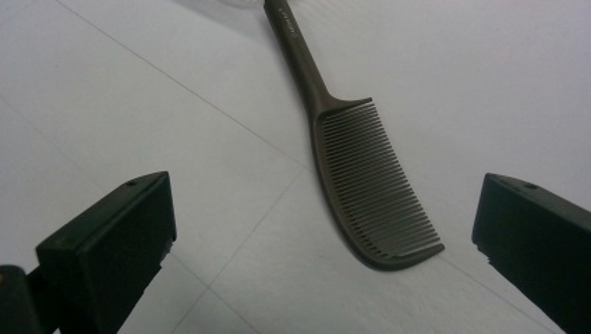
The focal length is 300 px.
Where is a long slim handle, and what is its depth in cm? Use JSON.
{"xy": [300, 52], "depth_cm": 21.3}
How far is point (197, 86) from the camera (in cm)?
22.9
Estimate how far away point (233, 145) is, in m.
0.208
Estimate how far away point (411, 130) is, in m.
0.202
